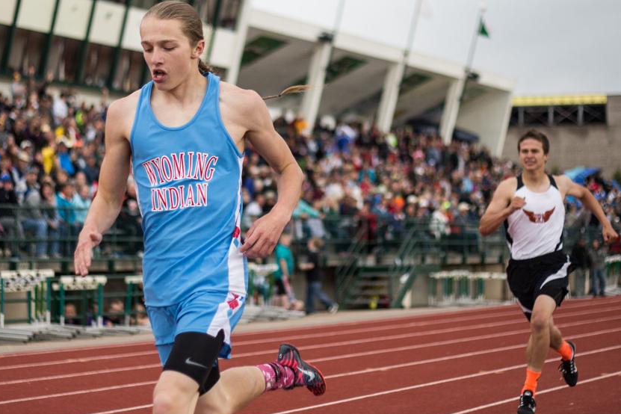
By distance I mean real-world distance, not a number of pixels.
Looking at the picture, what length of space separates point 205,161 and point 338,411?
461 cm

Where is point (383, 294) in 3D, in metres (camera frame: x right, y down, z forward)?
(1.67, 1.99, 24.32)

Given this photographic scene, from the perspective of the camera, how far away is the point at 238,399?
16.1ft

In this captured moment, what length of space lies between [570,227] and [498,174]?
1765 cm

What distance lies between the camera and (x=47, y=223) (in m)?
17.1

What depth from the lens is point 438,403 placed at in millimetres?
9173

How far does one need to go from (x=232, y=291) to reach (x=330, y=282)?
20.6m

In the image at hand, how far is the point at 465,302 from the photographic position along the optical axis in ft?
84.5

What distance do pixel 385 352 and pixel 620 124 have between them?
213 ft

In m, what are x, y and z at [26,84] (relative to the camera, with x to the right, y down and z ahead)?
(-6.80, -2.93, 25.27)

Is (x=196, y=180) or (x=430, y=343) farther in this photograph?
(x=430, y=343)

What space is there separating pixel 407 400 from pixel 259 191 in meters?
13.5

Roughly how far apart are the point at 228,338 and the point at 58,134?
17297mm

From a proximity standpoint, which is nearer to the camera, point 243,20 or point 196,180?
point 196,180

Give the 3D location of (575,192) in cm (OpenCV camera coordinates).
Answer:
(217, -12, 887)

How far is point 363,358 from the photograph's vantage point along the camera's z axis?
1313 cm

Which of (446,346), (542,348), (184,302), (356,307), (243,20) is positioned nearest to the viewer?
(184,302)

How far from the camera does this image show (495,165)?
152 ft

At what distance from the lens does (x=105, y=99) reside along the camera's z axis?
2867cm

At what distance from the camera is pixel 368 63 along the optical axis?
145ft

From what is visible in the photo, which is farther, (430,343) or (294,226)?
(294,226)

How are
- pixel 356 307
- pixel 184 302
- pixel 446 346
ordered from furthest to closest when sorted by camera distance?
pixel 356 307 > pixel 446 346 > pixel 184 302

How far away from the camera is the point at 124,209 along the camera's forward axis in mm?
18758
